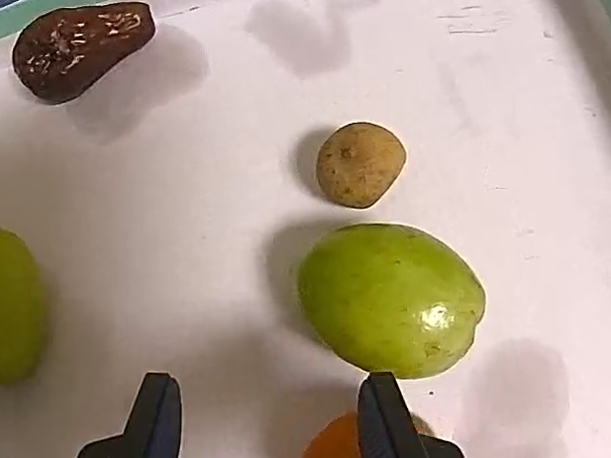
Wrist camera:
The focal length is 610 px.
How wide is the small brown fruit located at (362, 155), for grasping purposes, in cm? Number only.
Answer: 2.3
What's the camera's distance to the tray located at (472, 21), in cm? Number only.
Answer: 20.3
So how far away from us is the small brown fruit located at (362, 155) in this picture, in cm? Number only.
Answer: 17.0
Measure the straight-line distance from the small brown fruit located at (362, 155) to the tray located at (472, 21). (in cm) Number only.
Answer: 8.1
